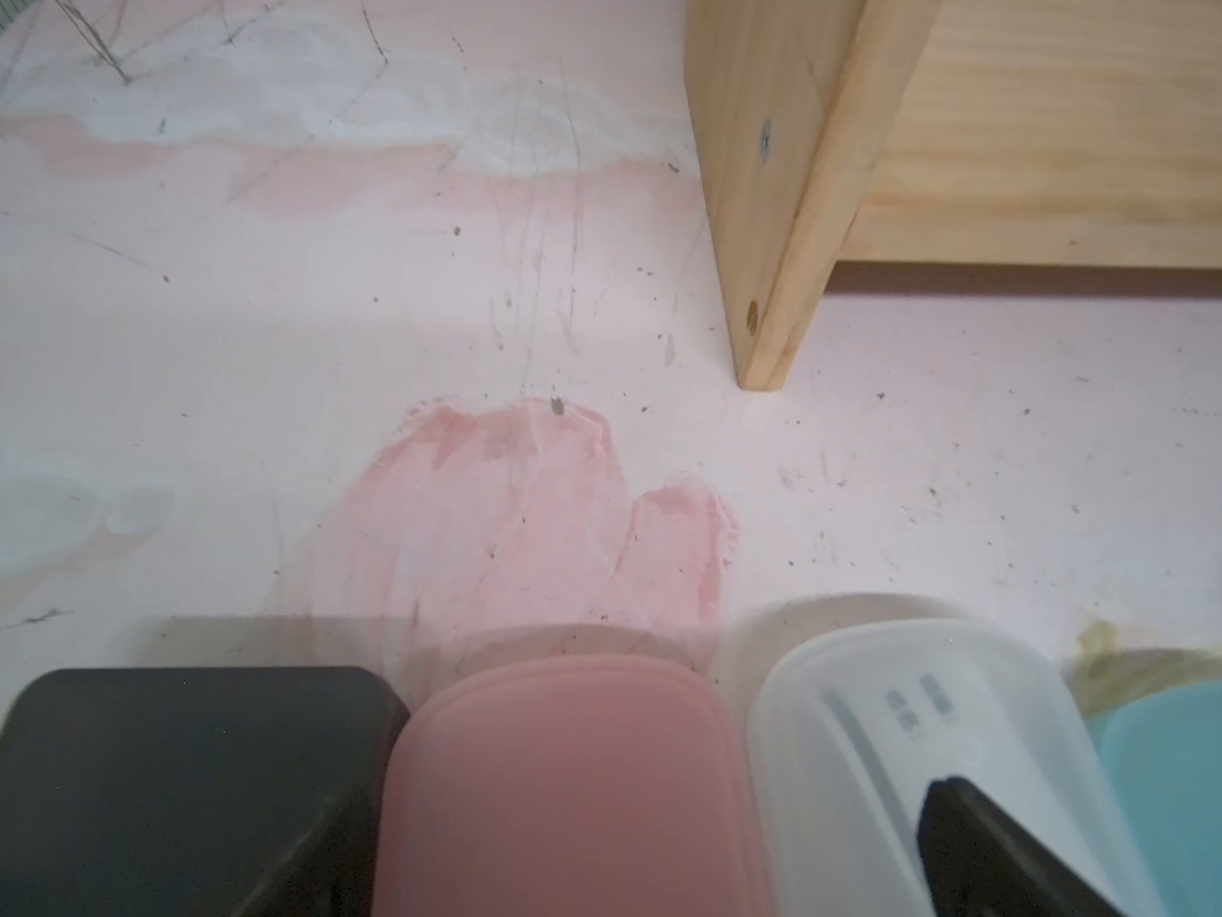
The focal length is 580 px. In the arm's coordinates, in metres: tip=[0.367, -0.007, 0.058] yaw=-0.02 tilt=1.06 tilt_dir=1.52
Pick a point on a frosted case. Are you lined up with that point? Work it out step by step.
Frosted case: at (890, 768)
Where the gripper would land if lowered vertically: (641, 829)
Gap right in the picture ≈ 0.053 m
Gap up in the picture ≈ 0.010 m
Picture right, in the arm's axes = (cos(yaw), sin(yaw)) = (cos(-0.02), sin(-0.02)) = (1.000, -0.020)
Picture up, in the arm's axes = (-sin(yaw), cos(yaw)) = (0.020, 1.000)
Move = gap right * picture right + gap up * picture up = 0.053 * (1.000, -0.020) + 0.010 * (0.020, 1.000) = (0.053, 0.009) m
New position = tip + move = (0.367, -0.007) + (0.053, 0.009) = (0.420, 0.002) m
Length of the move = sqrt(0.053^2 + 0.009^2) = 0.054 m
Lined up (within 0.02 m)? 0.054 >= 0.02, so no
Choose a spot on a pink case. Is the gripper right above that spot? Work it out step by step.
Pink case: at (565, 833)
Where the gripper would land if lowered vertically: (641, 829)
Gap right in the picture ≈ -0.015 m
Gap up in the picture ≈ -0.001 m
Picture right, in the arm's axes = (cos(yaw), sin(yaw)) = (cos(-0.02), sin(-0.02)) = (1.000, -0.020)
Picture up, in the arm's axes = (-sin(yaw), cos(yaw)) = (0.020, 1.000)
Move = gap right * picture right + gap up * picture up = -0.015 * (1.000, -0.020) + (-0.001) * (0.020, 1.000) = (-0.015, -0.001) m
New position = tip + move = (0.367, -0.007) + (-0.015, -0.001) = (0.352, -0.008) m
Length of the move = sqrt((-0.015)^2 + (-0.001)^2) = 0.015 m
Lined up (within 0.02 m)? 0.015 < 0.02, so yes
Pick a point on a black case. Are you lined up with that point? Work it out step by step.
Black case: at (140, 833)
Where the gripper would land if lowered vertically: (641, 829)
Gap right in the picture ≈ -0.089 m
Gap up in the picture ≈ -0.002 m
Picture right, in the arm's axes = (cos(yaw), sin(yaw)) = (cos(-0.02), sin(-0.02)) = (1.000, -0.020)
Picture up, in the arm's axes = (-sin(yaw), cos(yaw)) = (0.020, 1.000)
Move = gap right * picture right + gap up * picture up = -0.089 * (1.000, -0.020) + (-0.002) * (0.020, 1.000) = (-0.089, 0.000) m
New position = tip + move = (0.367, -0.007) + (-0.089, 0.000) = (0.278, -0.007) m
Length of the move = sqrt((-0.089)^2 + 0.000^2) = 0.089 m
Lined up (within 0.02 m)? 0.089 >= 0.02, so no
